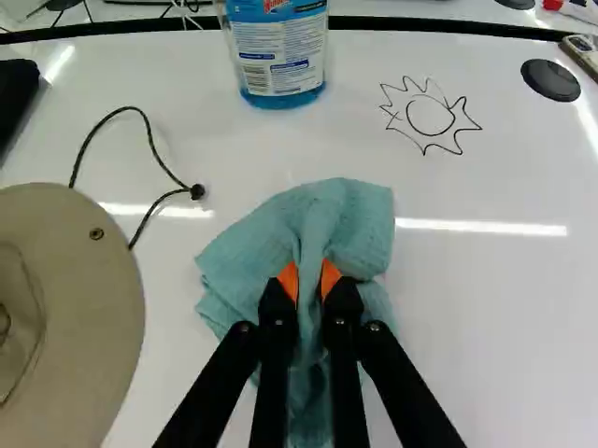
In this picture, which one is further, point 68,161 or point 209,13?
point 209,13

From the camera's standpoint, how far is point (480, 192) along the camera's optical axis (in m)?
0.25

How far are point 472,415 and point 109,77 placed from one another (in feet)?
1.92

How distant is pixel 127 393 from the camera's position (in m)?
0.18

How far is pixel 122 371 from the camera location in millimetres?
186

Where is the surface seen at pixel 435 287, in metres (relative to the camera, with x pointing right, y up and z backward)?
(0.124, -0.053, -0.214)

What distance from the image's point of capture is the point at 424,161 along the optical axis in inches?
10.40

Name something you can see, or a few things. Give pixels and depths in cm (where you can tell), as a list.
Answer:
- table [495, 327]: 20.1 cm
- drawing [431, 116]: 28.7 cm
- towel [350, 219]
- hat [98, 317]: 19.8 cm

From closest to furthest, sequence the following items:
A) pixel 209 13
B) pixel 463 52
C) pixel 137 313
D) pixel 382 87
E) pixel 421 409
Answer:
pixel 421 409, pixel 137 313, pixel 382 87, pixel 463 52, pixel 209 13

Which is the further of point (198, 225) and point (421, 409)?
point (198, 225)

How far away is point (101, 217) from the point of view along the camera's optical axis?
0.24 meters

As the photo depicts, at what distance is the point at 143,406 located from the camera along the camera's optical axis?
0.592 feet

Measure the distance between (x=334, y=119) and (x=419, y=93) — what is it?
0.13 metres

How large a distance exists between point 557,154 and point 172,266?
1.530ft

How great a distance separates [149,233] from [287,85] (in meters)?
0.23

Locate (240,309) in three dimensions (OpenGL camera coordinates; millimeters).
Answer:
(-51, -60, -172)

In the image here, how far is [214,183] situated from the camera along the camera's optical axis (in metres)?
0.25

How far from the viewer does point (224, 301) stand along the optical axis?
6.97 inches
